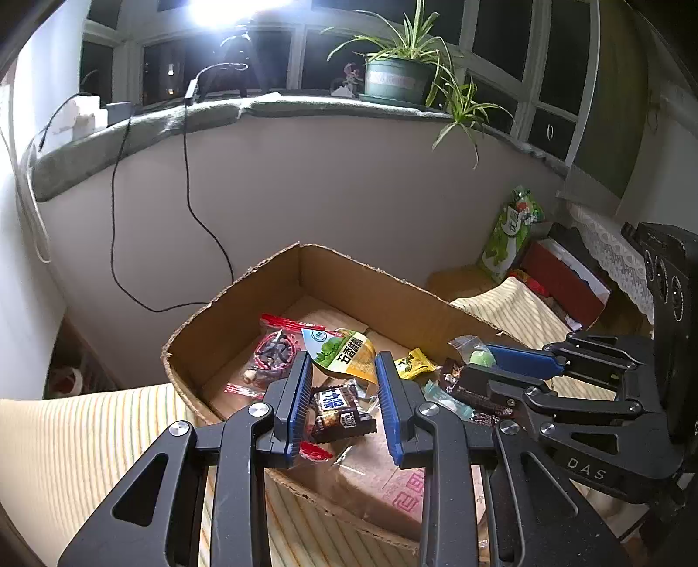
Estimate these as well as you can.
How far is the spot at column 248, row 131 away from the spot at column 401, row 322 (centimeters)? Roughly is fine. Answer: Going straight from the spot at column 248, row 131 to the spot at column 401, row 322 covers 35 cm.
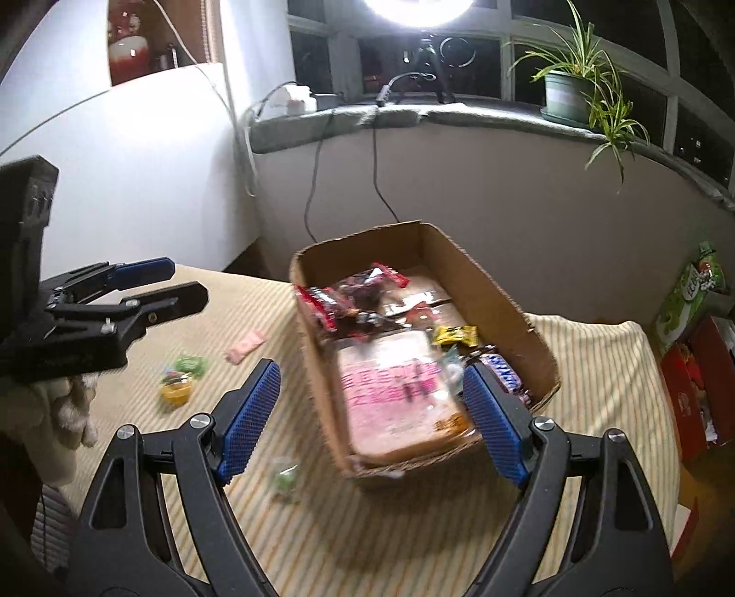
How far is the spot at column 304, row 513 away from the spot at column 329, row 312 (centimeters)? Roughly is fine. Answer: Going straight from the spot at column 304, row 513 to the spot at column 329, row 312 covers 17 cm.
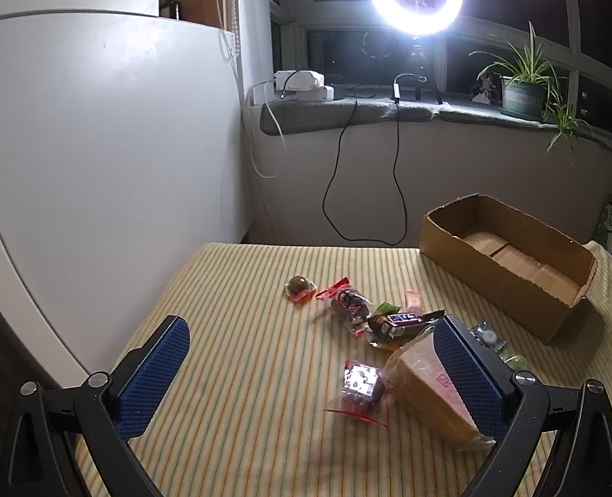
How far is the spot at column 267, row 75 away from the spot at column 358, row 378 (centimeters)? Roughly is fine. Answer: Going straight from the spot at column 267, row 75 to the spot at column 358, row 378 covers 86 cm.
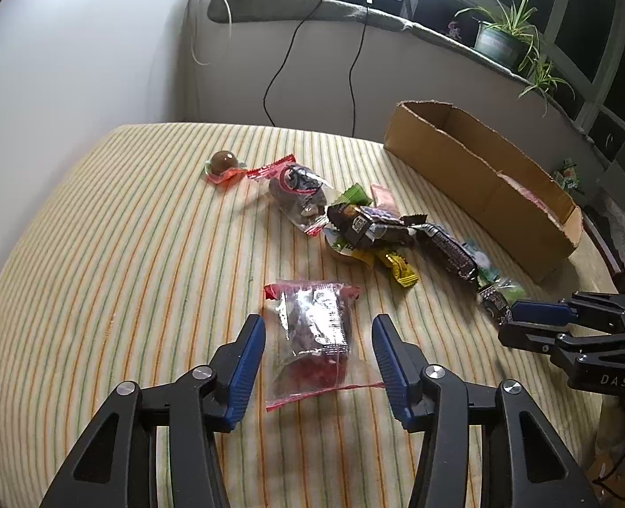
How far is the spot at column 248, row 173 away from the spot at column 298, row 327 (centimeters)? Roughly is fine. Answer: Going straight from the spot at column 248, row 173 to the spot at column 298, row 327 covers 13 cm.
